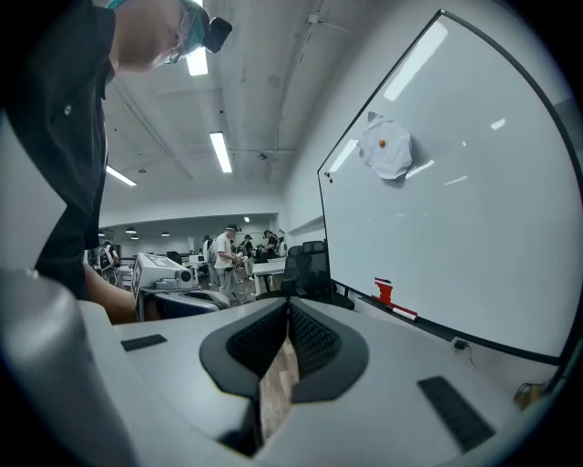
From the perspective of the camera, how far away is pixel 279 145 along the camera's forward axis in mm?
2565

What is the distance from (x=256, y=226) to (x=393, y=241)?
467.5 cm

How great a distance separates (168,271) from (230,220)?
4874 mm

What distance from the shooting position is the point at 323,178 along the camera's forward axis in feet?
3.400

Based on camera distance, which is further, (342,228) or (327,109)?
(327,109)

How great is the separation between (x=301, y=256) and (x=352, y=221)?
4.141 ft

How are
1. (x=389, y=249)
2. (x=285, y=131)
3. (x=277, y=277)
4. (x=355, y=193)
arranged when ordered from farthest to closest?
1. (x=277, y=277)
2. (x=285, y=131)
3. (x=355, y=193)
4. (x=389, y=249)

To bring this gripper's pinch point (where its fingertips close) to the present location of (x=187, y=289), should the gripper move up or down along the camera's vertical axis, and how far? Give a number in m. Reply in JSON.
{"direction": "down", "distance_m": 0.041}

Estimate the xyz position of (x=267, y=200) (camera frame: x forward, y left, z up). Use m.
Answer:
(4.186, 0.759, 0.991)

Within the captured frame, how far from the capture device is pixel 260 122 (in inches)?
79.50

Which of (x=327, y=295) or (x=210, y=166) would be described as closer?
(x=327, y=295)

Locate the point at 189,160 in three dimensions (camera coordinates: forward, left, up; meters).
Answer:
(2.769, 2.568, 1.815)

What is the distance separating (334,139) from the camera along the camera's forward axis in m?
1.447

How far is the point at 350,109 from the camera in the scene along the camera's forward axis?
42.54 inches

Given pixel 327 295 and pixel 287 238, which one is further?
pixel 287 238

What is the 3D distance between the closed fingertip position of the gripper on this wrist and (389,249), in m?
0.550

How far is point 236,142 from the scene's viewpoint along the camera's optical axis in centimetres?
241.0

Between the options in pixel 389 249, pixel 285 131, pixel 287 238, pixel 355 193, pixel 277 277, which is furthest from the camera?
pixel 287 238

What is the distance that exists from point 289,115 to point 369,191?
7.074 ft

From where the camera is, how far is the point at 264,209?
13.680ft

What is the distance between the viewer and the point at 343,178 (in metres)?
0.760

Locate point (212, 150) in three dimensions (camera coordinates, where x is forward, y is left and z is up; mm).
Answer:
(2631, 1814, 1883)

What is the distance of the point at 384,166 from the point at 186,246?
568.9cm

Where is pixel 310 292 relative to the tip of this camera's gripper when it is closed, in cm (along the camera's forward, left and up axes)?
(156.7, -24.5, -72.4)

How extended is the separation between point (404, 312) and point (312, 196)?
2.075m

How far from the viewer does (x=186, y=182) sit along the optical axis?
3.601 meters

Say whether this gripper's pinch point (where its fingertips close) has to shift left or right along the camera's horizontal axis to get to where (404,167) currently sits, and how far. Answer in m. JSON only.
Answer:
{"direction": "right", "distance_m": 0.391}
